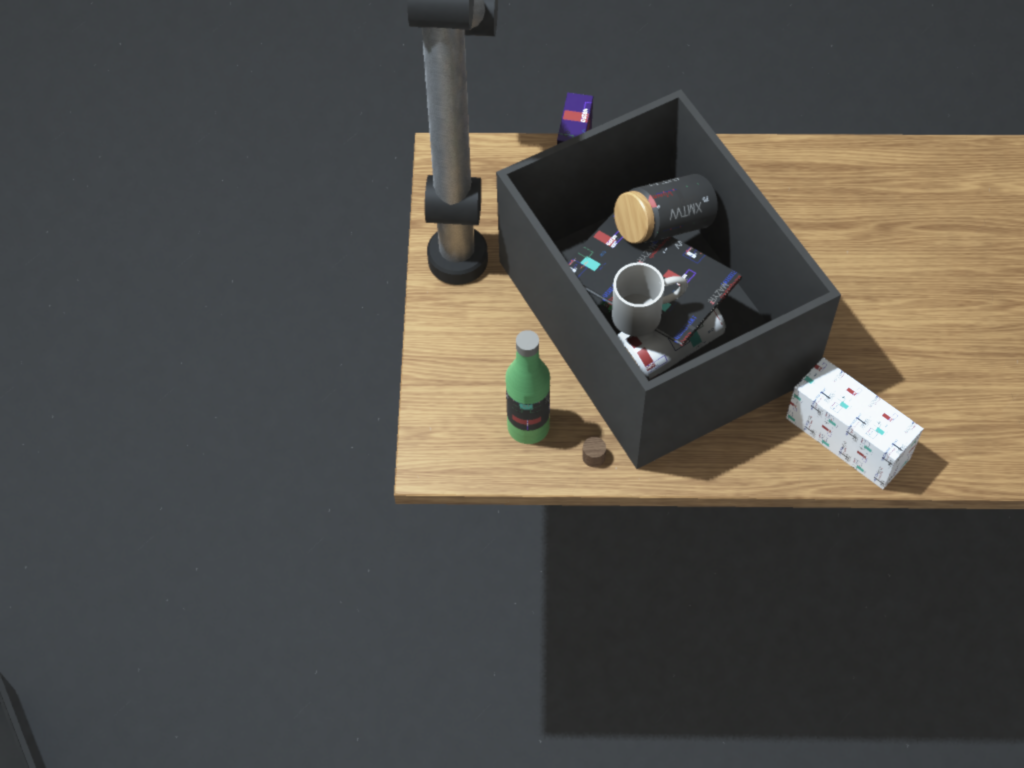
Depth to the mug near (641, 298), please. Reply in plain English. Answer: From the lens, the mug near (641, 298) is about 221 cm away.
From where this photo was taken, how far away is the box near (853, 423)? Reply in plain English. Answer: By my estimate, the box near (853, 423) is 217 cm from the camera.
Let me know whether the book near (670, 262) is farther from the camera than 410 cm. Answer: no
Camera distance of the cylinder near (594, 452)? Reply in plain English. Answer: Along the camera's viewing axis, the cylinder near (594, 452) is 222 cm out.
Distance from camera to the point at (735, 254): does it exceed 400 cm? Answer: no
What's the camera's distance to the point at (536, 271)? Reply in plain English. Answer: The camera is separated from the point at (536, 271) by 226 cm.
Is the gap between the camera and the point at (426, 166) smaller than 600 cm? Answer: yes
